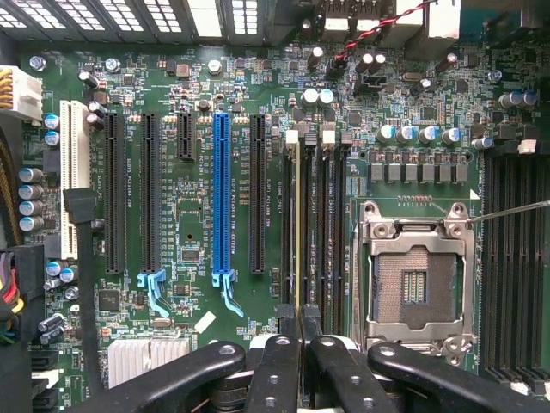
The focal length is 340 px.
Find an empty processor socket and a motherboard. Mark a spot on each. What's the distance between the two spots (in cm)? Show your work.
Empty processor socket: pixel (414, 285), depth ≈ 20.4 cm
Motherboard: pixel (190, 216), depth ≈ 19.9 cm
Gap in the image plane ≈ 14.1 cm
Depth gap = 20.4 - 19.9 = 0.5 cm
Distance = √(gap in the image plane² + depth gap²) = √(14.1² + 0.5²) = 14.1 cm
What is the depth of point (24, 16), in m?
0.168
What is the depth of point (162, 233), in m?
0.198
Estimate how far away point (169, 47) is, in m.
0.196
